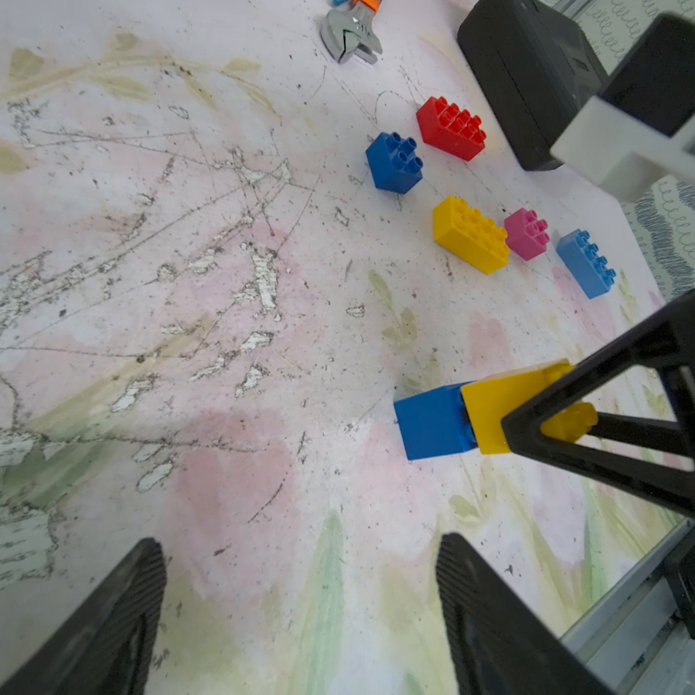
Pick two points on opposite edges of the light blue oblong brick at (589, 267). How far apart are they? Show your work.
Actual size ≈ 7.1 cm
Endpoints: (567, 234), (606, 293)
Size in the image = √((606 − 567)² + (293 − 234)²) = 71 px
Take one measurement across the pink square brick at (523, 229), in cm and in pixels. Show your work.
Actual size ≈ 4.4 cm
Endpoints: (513, 213), (540, 254)
Size in the image = √((540 − 513)² + (254 − 213)²) = 49 px
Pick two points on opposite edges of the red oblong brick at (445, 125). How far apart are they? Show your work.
Actual size ≈ 7.0 cm
Endpoints: (417, 112), (485, 144)
Size in the image = √((485 − 417)² + (144 − 112)²) = 75 px
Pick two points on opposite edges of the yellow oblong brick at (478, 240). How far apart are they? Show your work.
Actual size ≈ 7.3 cm
Endpoints: (434, 209), (508, 261)
Size in the image = √((508 − 434)² + (261 − 209)²) = 90 px
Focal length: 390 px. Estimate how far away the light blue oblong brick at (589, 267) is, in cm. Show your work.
Distance from the camera = focal length × actual size / size in the image = 390 × 7.1 / 71 = 39.0 cm
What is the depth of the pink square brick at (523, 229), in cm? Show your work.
Distance from the camera = focal length × actual size / size in the image = 390 × 4.4 / 49 = 35.0 cm
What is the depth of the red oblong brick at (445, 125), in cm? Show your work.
Distance from the camera = focal length × actual size / size in the image = 390 × 7.0 / 75 = 36.4 cm
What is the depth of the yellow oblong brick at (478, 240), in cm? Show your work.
Distance from the camera = focal length × actual size / size in the image = 390 × 7.3 / 90 = 31.6 cm
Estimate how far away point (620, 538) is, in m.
0.305
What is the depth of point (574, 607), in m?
0.253
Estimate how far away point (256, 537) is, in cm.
16.5
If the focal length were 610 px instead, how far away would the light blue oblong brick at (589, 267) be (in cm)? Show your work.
Distance from the camera = focal length × actual size / size in the image = 610 × 7.1 / 71 = 61.0 cm
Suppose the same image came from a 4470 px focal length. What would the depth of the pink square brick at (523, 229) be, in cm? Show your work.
Distance from the camera = focal length × actual size / size in the image = 4470 × 4.4 / 49 = 401.4 cm
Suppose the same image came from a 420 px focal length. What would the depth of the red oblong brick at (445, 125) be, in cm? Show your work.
Distance from the camera = focal length × actual size / size in the image = 420 × 7.0 / 75 = 39.2 cm
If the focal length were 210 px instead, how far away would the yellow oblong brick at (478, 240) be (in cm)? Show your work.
Distance from the camera = focal length × actual size / size in the image = 210 × 7.3 / 90 = 17.0 cm
